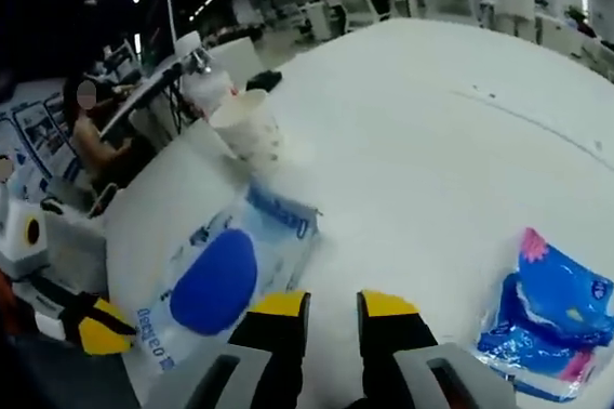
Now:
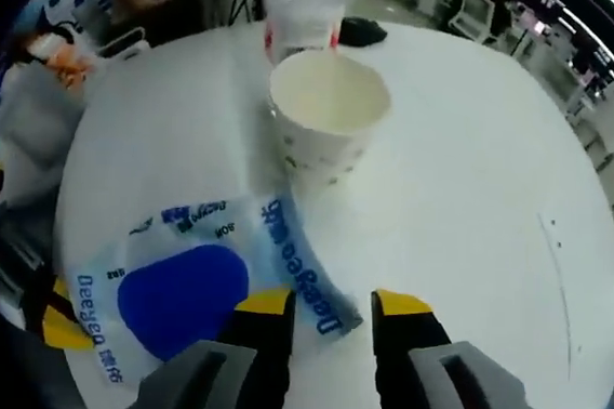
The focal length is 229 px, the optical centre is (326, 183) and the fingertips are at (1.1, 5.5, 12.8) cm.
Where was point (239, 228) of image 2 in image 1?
[236, 215]
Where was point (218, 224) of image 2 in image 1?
[223, 221]
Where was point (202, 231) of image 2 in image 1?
[215, 231]
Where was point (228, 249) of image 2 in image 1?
[233, 227]
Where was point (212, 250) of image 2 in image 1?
[224, 234]
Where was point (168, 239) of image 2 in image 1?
[196, 250]
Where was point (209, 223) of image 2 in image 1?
[217, 224]
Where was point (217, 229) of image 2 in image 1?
[224, 224]
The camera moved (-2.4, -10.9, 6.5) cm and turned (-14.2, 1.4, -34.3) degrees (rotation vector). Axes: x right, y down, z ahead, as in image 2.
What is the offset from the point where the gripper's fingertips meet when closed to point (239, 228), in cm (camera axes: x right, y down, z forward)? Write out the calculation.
In image 1: (236, 215)
Lens distortion: small
With the camera's turn undone = (236, 215) rotated by (14.2, -1.4, 34.3) degrees = (242, 101)
Shift in y = 101 − 228 = -127 px
Pixels from centre = 101 − 183 = -82 px
Depth = (focal length × move down − pixels from centre × move ahead) / shift = (229 × (-10.9) − (-82) × 6.5) / (-127) = (-2496.1 − (-533)) / (-127) = -1963.1 / (-127) = 15.5 cm
Right of the camera ≈ -6.3 cm
Down from the camera ≈ 3.3 cm
From the fingertips = (right, down, depth) − fingertips = (-6.3, 3.3, 15.5) − (1.1, 5.5, 12.8) = (-7.4, -2.2, 2.7) cm
Between the fingers? no
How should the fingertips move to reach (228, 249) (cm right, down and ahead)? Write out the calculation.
In image 1: (233, 227)
Lens distortion: small
With the camera's turn undone = (233, 227) rotated by (14.2, -1.4, 34.3) degrees = (233, 110)
Shift in y = 110 − 249 = -139 px
Pixels from centre = 110 − 183 = -73 px
Depth = (focal length × move down − pixels from centre × move ahead) / shift = (229 × (-10.9) − (-73) × 6.5) / (-139) = (-2496.1 − (-474.5)) / (-139) = -2021.6 / (-139) = 14.5 cm
Right of the camera ≈ -6.9 cm
Down from the camera ≈ 4.6 cm
From the fingertips = (right, down, depth) − fingertips = (-6.9, 4.6, 14.5) − (1.1, 5.5, 12.8) = (-8.0, -0.9, 1.7) cm
Between the fingers? no
